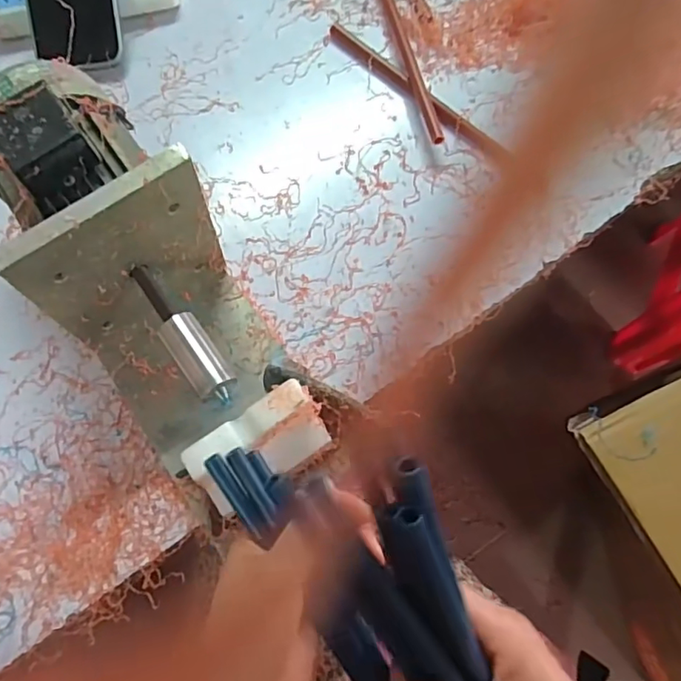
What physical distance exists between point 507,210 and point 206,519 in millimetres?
320

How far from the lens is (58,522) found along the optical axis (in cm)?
34.9

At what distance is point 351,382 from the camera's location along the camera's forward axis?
1.287ft

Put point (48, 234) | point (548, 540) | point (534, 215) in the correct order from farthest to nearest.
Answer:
point (548, 540) → point (534, 215) → point (48, 234)

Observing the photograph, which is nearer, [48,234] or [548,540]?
[48,234]

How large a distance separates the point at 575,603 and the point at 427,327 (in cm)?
92.2

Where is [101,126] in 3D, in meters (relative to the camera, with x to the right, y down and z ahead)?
(-0.147, -0.131, 0.326)

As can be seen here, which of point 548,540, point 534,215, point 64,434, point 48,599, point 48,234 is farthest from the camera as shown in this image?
point 548,540

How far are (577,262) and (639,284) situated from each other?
0.660 ft

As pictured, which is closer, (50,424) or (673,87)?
(50,424)

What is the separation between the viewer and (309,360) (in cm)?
39.5

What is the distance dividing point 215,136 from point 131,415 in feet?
0.79

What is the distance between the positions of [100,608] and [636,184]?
1.618 feet

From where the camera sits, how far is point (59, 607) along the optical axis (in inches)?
13.10

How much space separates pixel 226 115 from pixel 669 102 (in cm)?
36.2

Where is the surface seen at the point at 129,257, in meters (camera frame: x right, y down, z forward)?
(-0.126, -0.049, 0.319)

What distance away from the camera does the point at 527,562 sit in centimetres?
108.2

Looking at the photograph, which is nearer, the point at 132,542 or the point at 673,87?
the point at 132,542

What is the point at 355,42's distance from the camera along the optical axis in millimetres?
486

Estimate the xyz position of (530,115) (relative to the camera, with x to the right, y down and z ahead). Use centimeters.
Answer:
(15.5, -18.7, 47.5)

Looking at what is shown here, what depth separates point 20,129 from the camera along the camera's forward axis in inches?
11.15

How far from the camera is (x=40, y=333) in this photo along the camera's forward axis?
391 millimetres

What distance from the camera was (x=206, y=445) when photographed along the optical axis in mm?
304
